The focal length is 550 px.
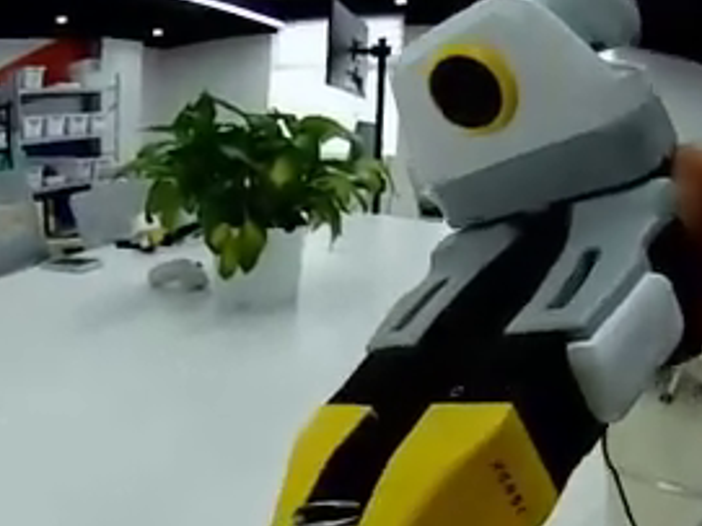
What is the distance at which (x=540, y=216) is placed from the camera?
0.517 ft

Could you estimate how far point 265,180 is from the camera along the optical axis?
2.507 feet

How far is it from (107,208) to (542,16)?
1479 millimetres

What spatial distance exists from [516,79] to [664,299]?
71mm

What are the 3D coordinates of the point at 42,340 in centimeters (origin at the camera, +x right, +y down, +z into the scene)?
(-44.1, 8.8, 69.4)

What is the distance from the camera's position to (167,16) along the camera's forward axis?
629.6 centimetres

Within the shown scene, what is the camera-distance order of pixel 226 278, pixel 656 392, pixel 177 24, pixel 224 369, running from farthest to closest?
pixel 177 24
pixel 656 392
pixel 226 278
pixel 224 369

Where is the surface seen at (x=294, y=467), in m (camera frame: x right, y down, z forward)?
(-0.013, 0.045, 0.116)

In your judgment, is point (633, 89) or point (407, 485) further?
point (633, 89)

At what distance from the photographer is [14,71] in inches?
205.22

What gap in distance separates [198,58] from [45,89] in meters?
2.093

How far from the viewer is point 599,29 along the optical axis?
0.463 feet

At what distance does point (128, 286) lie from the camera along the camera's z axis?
3.183 ft

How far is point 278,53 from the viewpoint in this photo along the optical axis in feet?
21.153

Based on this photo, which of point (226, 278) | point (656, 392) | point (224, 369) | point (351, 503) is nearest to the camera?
point (351, 503)

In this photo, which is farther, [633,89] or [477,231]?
[477,231]

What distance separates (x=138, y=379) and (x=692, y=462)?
2255 mm

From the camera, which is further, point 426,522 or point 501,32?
point 501,32

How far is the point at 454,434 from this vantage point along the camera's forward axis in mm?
92

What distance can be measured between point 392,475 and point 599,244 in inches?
2.95

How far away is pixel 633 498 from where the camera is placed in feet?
5.360

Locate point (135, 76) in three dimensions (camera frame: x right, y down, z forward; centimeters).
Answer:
(-279.3, -265.9, 671.8)

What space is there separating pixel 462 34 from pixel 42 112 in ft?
21.477
